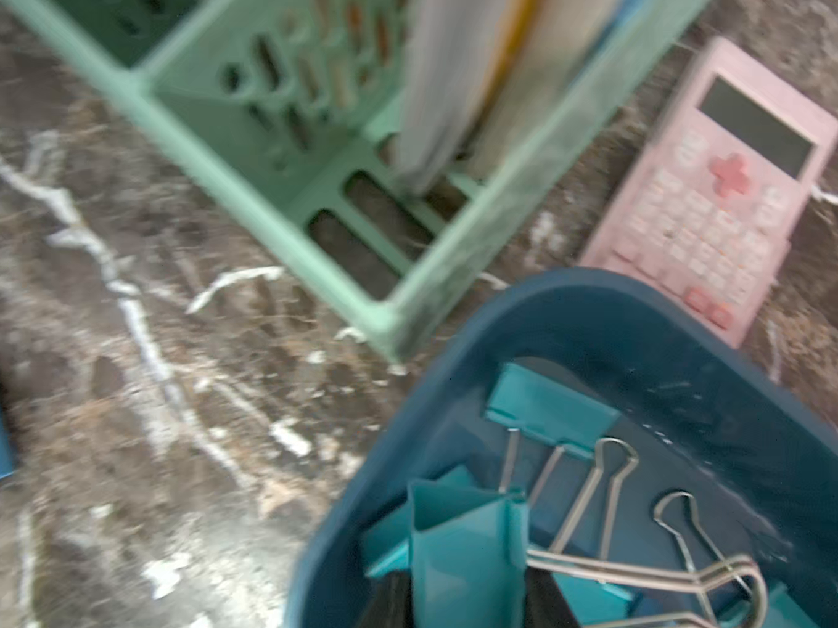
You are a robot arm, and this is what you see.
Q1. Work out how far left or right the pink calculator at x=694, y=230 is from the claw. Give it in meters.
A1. 0.11 to the right

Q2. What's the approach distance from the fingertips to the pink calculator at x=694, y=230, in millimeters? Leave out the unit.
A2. 133

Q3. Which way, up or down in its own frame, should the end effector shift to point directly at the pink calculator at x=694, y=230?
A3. up

